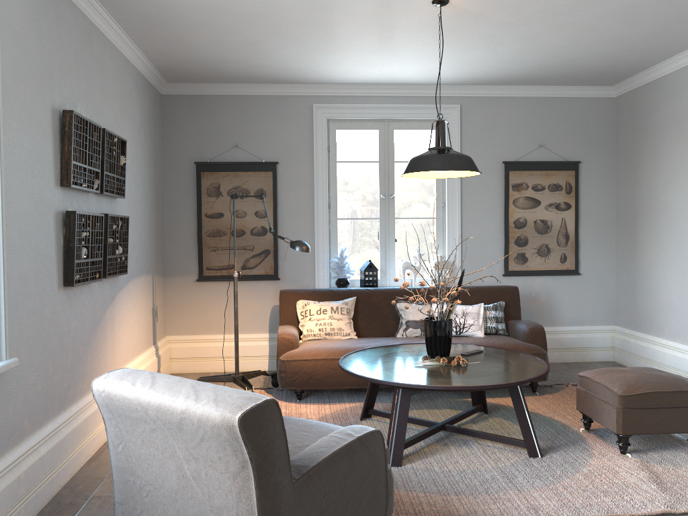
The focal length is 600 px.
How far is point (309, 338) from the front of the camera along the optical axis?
4.93 meters

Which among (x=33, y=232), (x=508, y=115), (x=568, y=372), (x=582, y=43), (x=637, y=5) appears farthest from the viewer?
(x=508, y=115)

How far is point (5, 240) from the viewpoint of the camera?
2532mm

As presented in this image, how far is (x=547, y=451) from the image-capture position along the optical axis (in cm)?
349

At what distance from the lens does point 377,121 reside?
5.86 metres

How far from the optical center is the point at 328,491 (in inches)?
79.9

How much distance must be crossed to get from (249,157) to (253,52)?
1254 millimetres

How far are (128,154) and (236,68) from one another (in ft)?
4.09

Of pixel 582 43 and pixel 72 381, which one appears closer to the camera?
pixel 72 381

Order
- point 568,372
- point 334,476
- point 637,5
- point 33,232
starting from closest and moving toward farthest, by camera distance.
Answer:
point 334,476, point 33,232, point 637,5, point 568,372

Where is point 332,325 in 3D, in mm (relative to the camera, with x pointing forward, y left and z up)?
(4948, 92, -593)

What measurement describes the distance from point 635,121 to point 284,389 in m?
4.08

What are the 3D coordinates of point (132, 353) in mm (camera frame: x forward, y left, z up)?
(4548, 1618, -760)

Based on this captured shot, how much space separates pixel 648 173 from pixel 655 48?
3.91 ft

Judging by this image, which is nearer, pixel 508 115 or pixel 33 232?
pixel 33 232

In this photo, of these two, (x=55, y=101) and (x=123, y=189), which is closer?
(x=55, y=101)

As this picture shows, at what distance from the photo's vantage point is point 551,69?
5.26 metres

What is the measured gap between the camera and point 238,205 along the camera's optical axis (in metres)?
5.68

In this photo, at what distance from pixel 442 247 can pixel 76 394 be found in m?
3.66

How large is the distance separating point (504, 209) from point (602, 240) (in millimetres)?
1061

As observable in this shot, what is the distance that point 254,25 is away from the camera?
13.4ft

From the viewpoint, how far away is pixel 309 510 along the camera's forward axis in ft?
6.39

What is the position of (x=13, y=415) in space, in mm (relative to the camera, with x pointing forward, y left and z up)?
(2660, 1477, -721)
